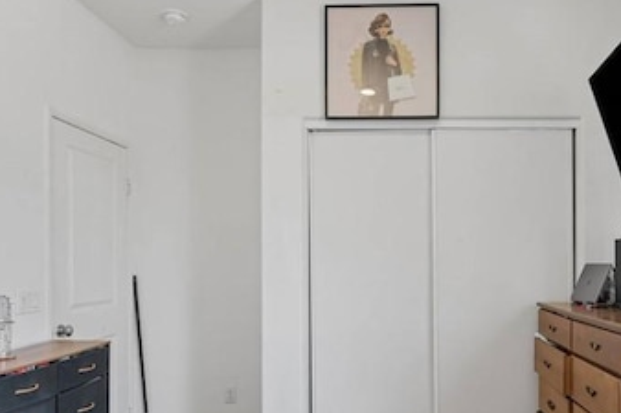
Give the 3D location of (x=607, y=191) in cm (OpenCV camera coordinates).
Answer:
(164, -9, 265)

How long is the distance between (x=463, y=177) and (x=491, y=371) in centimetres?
110

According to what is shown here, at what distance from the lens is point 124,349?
3.48 metres

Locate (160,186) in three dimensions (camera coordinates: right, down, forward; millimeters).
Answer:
(-974, -114, 3698)

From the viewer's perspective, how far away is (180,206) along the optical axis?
3.67 meters

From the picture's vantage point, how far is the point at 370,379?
2.81m

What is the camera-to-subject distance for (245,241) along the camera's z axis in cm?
359

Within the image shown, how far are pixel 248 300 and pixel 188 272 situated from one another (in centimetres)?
45

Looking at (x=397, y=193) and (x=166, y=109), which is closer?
(x=397, y=193)

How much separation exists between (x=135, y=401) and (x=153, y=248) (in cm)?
102

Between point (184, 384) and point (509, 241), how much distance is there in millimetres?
2339

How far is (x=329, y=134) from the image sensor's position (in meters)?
2.99

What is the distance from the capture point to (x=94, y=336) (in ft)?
10.5

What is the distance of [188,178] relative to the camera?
368cm

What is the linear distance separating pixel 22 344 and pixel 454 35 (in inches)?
107

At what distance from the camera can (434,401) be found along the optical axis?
2715 mm

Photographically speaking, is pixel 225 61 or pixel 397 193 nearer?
pixel 397 193

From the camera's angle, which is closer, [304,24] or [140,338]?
[304,24]

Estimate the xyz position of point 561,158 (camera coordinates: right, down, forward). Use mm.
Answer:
(1419, -270, 2762)

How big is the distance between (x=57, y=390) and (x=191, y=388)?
1.33 meters

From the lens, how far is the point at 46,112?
2929mm
